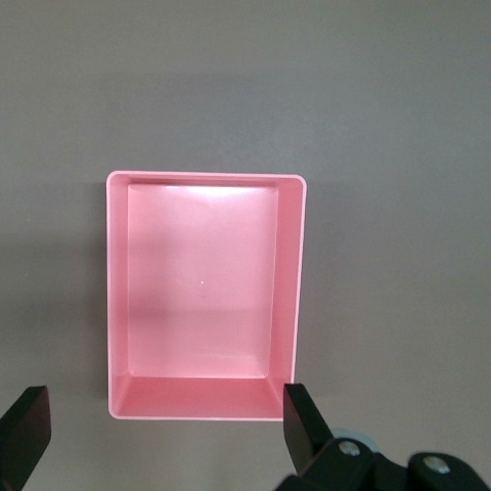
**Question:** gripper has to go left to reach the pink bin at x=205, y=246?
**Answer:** no

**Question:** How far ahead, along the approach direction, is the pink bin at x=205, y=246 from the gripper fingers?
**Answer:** 16.8 in

